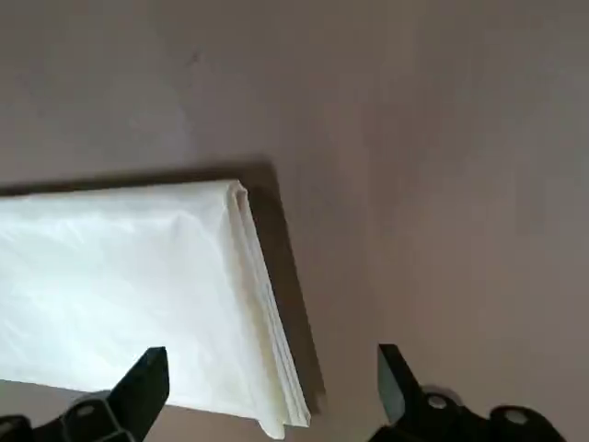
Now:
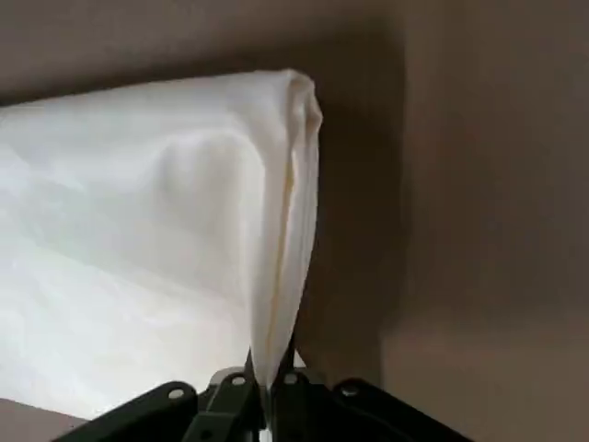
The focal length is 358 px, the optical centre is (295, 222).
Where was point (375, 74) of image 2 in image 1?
[263, 176]
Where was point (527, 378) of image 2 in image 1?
[367, 329]
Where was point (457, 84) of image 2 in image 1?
[297, 181]
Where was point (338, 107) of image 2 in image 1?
[249, 189]
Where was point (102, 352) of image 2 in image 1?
[121, 332]
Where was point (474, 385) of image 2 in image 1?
[343, 336]
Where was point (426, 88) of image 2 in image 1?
[285, 182]
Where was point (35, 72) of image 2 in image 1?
[99, 167]
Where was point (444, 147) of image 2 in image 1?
[298, 207]
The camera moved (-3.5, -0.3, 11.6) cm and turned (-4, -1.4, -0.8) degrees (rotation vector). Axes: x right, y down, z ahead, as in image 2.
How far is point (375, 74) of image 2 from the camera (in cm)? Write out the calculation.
Match in image 1: (263, 176)
Lens distortion: small
Without the rotation = (263, 176) rotated by (4, 1.4, 0.8) degrees = (272, 150)
Shift in x = 272 - 375 = -103 px
Pixels from centre = 272 - 295 = -23 px
Depth = (focal length * move right - pixels from centre * move ahead) / shift = (358 * (-3.5) - (-23) * 11.6) / (-103) = (-1253 - (-266.8)) / (-103) = -986.2 / (-103) = 9.6 cm
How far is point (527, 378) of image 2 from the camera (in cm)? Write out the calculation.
Match in image 1: (367, 329)
Lens distortion: small
Without the rotation = (367, 329) rotated by (4, 1.4, 0.8) degrees = (373, 304)
Shift in x = 373 - 527 = -154 px
Pixels from centre = 373 - 295 = 78 px
Depth = (focal length * move right - pixels from centre * move ahead) / shift = (358 * (-3.5) - 78 * 11.6) / (-154) = (-1253 - 904.8) / (-154) = -2157.8 / (-154) = 14.0 cm
